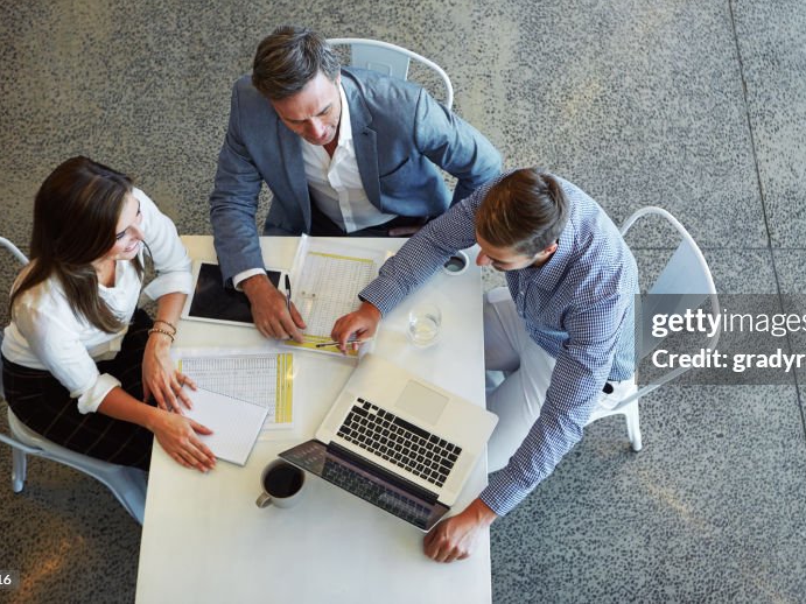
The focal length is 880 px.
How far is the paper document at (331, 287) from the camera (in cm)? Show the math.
Opposite edges: (343, 245), (309, 348)
True size ~ 23.2 cm
Size in the image = sqrt((343 - 309)**2 + (348 - 245)**2) = 108 px
Distance = focal length * true size / size in the image = 880 * 23.2 / 108 = 189.0 cm
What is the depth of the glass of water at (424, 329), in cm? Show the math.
Opposite edges: (425, 305), (424, 347)
True size ~ 8.7 cm
Size in the image = sqrt((425 - 424)**2 + (347 - 305)**2) = 42 px
Distance = focal length * true size / size in the image = 880 * 8.7 / 42 = 182.3 cm
